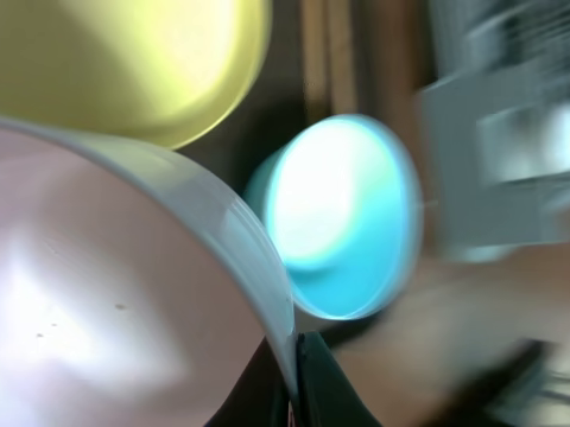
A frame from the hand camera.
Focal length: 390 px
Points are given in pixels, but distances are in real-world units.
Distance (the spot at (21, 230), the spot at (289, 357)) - 100 millimetres
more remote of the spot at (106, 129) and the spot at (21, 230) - The spot at (106, 129)
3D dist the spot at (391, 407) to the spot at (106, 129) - 299 millimetres
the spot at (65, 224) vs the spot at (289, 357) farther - The spot at (65, 224)
